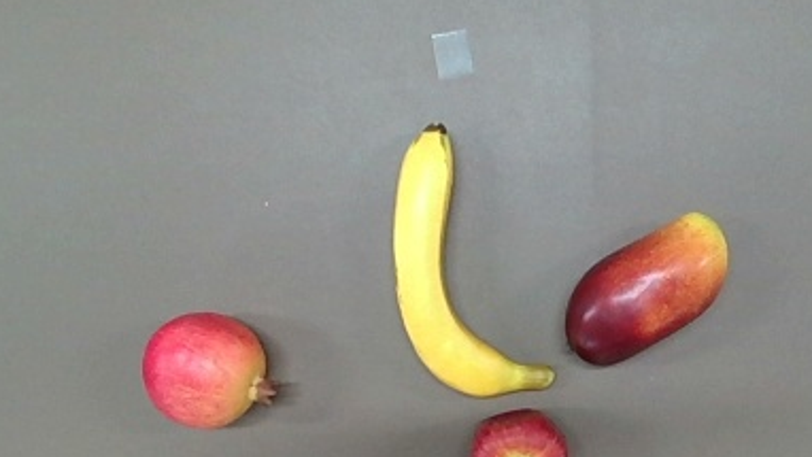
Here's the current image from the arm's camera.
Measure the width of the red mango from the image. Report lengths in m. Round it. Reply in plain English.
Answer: I'd estimate 0.06 meters.
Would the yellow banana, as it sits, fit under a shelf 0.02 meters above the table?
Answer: No
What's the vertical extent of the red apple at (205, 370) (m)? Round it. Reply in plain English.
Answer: It stands 0.07 meters high.
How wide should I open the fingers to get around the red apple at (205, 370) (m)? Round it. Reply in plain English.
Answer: Roughly 0.08 meters.
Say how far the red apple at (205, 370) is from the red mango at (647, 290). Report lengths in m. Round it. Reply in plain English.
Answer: ~0.28 meters
